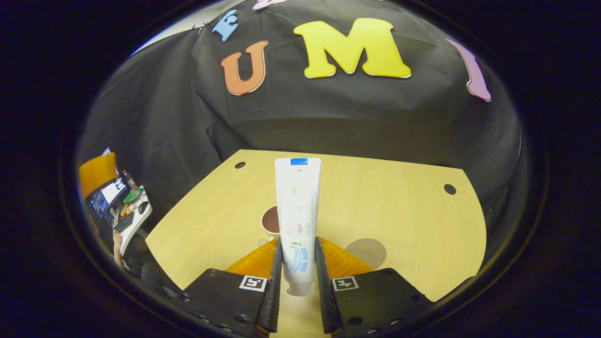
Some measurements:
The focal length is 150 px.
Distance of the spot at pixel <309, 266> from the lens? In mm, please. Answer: Roughly 112 mm from the viewpoint.
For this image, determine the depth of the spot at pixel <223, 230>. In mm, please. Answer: Roughly 345 mm.
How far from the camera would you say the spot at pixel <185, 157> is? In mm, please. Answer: The depth is 841 mm.
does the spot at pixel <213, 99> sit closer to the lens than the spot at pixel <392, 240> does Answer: no
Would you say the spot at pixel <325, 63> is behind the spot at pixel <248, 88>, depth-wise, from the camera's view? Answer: no
